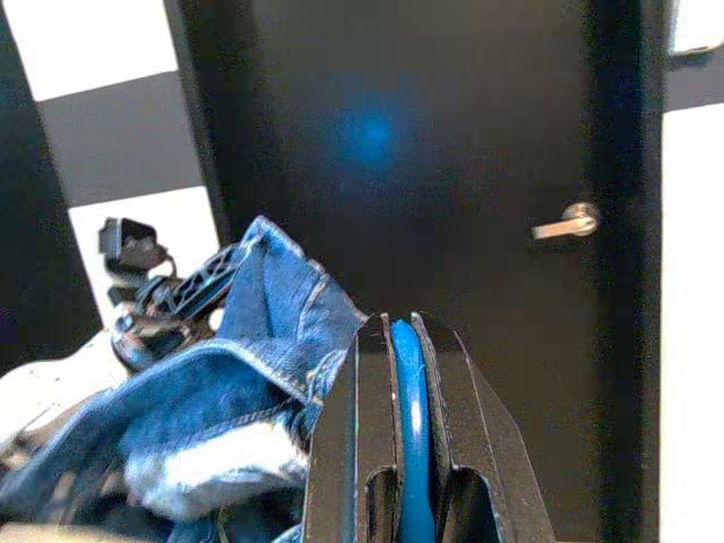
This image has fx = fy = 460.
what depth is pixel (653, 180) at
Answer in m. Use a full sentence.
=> The range from the camera to pixel (653, 180) is 0.751 m.
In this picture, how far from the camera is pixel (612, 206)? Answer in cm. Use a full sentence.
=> The depth of pixel (612, 206) is 82.8 cm.
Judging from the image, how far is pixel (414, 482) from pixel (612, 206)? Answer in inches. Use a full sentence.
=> The distance of pixel (414, 482) from pixel (612, 206) is about 35.1 in.
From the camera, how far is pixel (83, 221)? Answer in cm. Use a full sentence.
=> From the lens, pixel (83, 221) is about 98.9 cm away.
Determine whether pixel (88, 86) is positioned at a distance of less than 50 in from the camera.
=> yes
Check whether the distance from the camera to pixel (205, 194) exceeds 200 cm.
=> no
